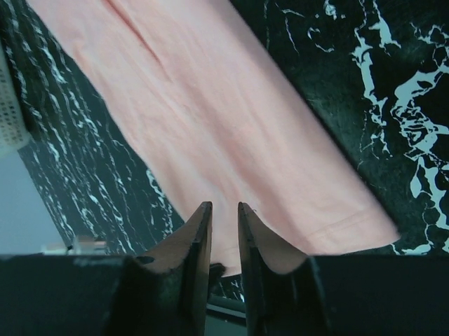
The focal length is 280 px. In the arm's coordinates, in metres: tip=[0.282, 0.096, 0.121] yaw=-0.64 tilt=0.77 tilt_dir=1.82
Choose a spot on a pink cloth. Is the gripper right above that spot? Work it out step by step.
Pink cloth: pixel (200, 101)
Spot straight below the gripper: (304, 151)
Gap right in the picture ≈ -0.107 m
Gap up in the picture ≈ 0.032 m
Picture right, in the arm's axes = (cos(yaw), sin(yaw)) = (cos(-0.64), sin(-0.64)) = (0.802, -0.597)
Picture up, in the arm's axes = (-sin(yaw), cos(yaw)) = (0.597, 0.802)
Move = gap right * picture right + gap up * picture up = -0.107 * (0.802, -0.597) + 0.032 * (0.597, 0.802) = (-0.067, 0.090) m
Target = tip + move = (0.282, 0.096) + (-0.067, 0.090) = (0.215, 0.186) m
Distance to move = sqrt((-0.067)^2 + 0.090^2) = 0.112 m
Lined up (within 0.02 m)? 0.112 >= 0.02, so no
